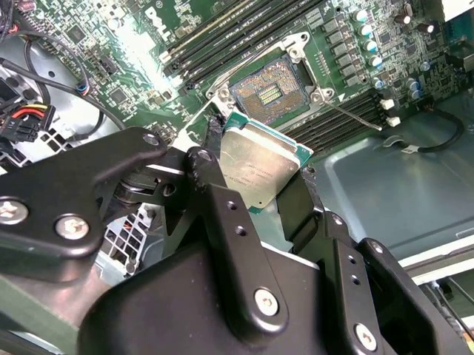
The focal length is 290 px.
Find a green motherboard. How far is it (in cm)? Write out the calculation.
Position in the image: (157, 57)
Endpoints: (87, 70), (455, 70)
Size in pixels = 455 − 87 = 368 px
True size ≈ 32.8 cm
Distance = focal length × true size ÷ size in pixels = 290 × 32.8 ÷ 368 = 25.8 cm
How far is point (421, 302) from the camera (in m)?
0.09
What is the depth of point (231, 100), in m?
0.27
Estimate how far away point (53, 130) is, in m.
0.30
